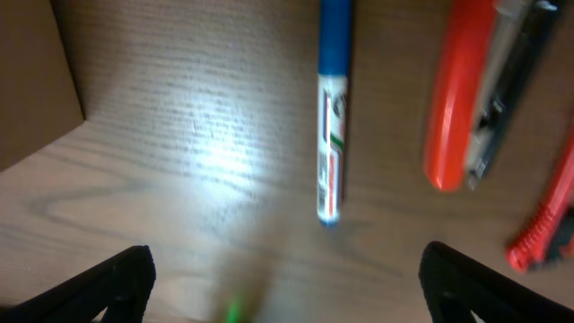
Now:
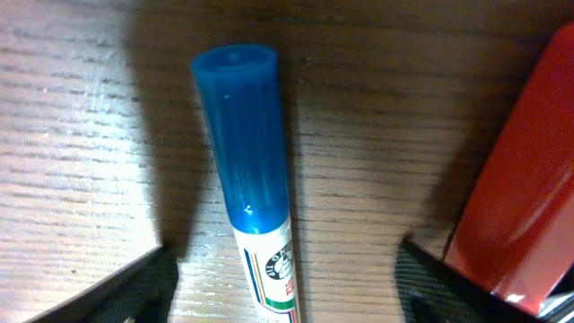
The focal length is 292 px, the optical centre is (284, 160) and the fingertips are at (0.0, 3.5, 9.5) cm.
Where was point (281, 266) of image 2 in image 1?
[341, 108]
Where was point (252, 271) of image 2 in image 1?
[325, 108]
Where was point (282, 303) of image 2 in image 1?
[336, 141]
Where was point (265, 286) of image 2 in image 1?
[330, 120]
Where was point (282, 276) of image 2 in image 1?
[340, 117]
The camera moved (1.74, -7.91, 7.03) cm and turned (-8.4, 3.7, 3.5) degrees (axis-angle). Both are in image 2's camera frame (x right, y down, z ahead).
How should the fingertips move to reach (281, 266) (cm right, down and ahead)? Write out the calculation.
Same point in image 1: (341, 108)
Lens distortion: small
Without the rotation = (341, 108) rotated by (8.4, -3.7, -3.5) degrees = (319, 60)
Shift in y = 60 − 266 = -206 px
Pixels from centre = 60 − 160 = -100 px
Depth = (focal length × move down − pixels from centre × move ahead) / shift = (292 × (-7.91) − (-100) × 7.03) / (-206) = (-2309.72 − (-703)) / (-206) = -1606.72 / (-206) = 7.8 cm
Right of the camera = (x − centre x) × depth / focal length = (281 − 284) × 7.8 / 292 = -0.1 cm
Down from the camera = (y − centre y) × depth / focal length = (266 − 160) × 7.8 / 292 = 2.8 cm
Offset = (right, down, depth) − fingertips = (-0.1, 2.8, 7.8) − (0.0, 3.5, 9.5) = (-0.1, -0.7, -1.7) cm
Between the fingers? maybe
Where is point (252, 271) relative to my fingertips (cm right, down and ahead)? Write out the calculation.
Same point in image 1: (325, 108)
Lens distortion: small
Without the rotation = (325, 108) rotated by (8.4, -3.7, -3.5) degrees = (302, 61)
Shift in y = 61 − 271 = -210 px
Pixels from centre = 61 − 160 = -99 px
Depth = (focal length × move down − pixels from centre × move ahead) / shift = (292 × (-7.91) − (-99) × 7.03) / (-210) = (-2309.72 − (-695.97)) / (-210) = -1613.75 / (-210) = 7.7 cm
Right of the camera = (x − centre x) × depth / focal length = (252 − 284) × 7.7 / 292 = -0.8 cm
Down from the camera = (y − centre y) × depth / focal length = (271 − 160) × 7.7 / 292 = 2.9 cm
Offset = (right, down, depth) − fingertips = (-0.8, 2.9, 7.7) − (0.0, 3.5, 9.5) = (-0.8, -0.6, -1.8) cm
Between the fingers? maybe
